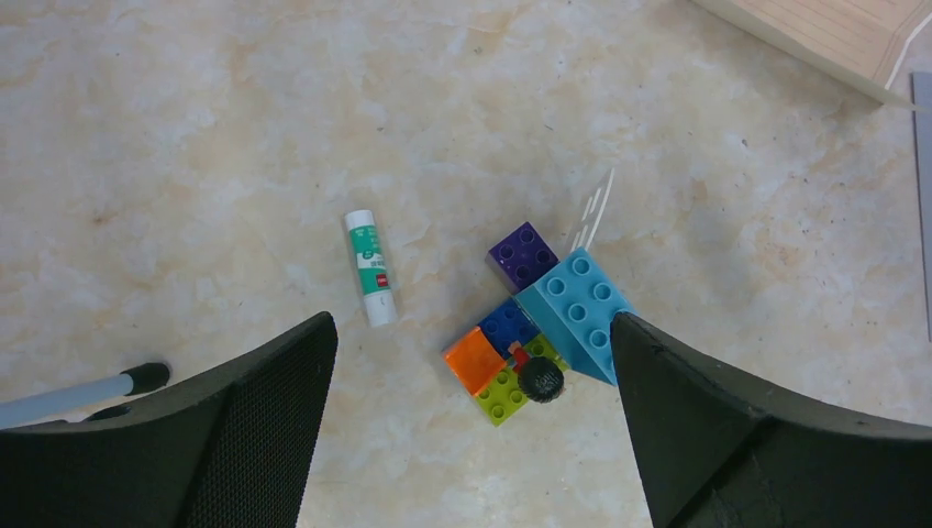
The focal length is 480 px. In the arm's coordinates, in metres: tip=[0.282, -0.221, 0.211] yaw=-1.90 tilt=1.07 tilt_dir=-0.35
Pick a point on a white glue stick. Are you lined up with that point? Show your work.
White glue stick: pixel (361, 222)
Spot straight below the gripper: (460, 344)
Error right in the picture ≈ -0.071 m
Error up in the picture ≈ 0.083 m
Picture right, in the arm's axes = (cos(yaw), sin(yaw)) = (cos(-1.90), sin(-1.90)) = (-0.323, -0.946)
Picture up, in the arm's axes = (-sin(yaw), cos(yaw)) = (0.946, -0.323)
Move = error right × picture right + error up × picture up = -0.071 × (-0.323, -0.946) + 0.083 × (0.946, -0.323) = (0.101, 0.040) m
Target = tip + move = (0.282, -0.221) + (0.101, 0.040) = (0.383, -0.181) m
Distance to move = √(0.101² + 0.040²) = 0.109 m
Lined up (within 0.02 m)? 0.109 ≥ 0.02, so no
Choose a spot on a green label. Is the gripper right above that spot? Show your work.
Green label: pixel (370, 261)
Spot straight below the gripper: (460, 344)
Error right in the picture ≈ -0.062 m
Error up in the picture ≈ 0.056 m
Picture right, in the arm's axes = (cos(yaw), sin(yaw)) = (cos(-1.90), sin(-1.90)) = (-0.323, -0.946)
Picture up, in the arm's axes = (-sin(yaw), cos(yaw)) = (0.946, -0.323)
Move = error right × picture right + error up × picture up = -0.062 × (-0.323, -0.946) + 0.056 × (0.946, -0.323) = (0.073, 0.041) m
Target = tip + move = (0.282, -0.221) + (0.073, 0.041) = (0.355, -0.180) m
Distance to move = √(0.073² + 0.041²) = 0.084 m
Lined up (within 0.02 m)? 0.084 ≥ 0.02, so no
